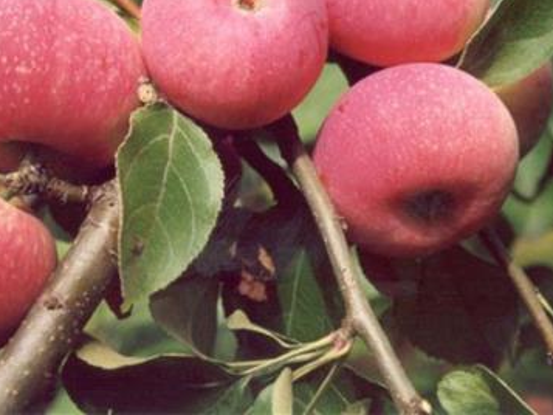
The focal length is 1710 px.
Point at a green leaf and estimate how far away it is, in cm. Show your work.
Pixel: (164, 198)
Endpoints: (151, 293), (175, 110)
Apparent span = √((175 - 151)² + (293 - 110)²) = 185 px
True span ≈ 6.2 cm
Depth = focal length × true span / apparent span = 1710 × 6.2 / 185 = 57.3 cm
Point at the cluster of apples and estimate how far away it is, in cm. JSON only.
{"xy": [223, 81], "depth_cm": 58.6}
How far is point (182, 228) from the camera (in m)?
0.57
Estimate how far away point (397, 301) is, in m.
0.68
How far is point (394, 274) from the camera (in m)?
0.67
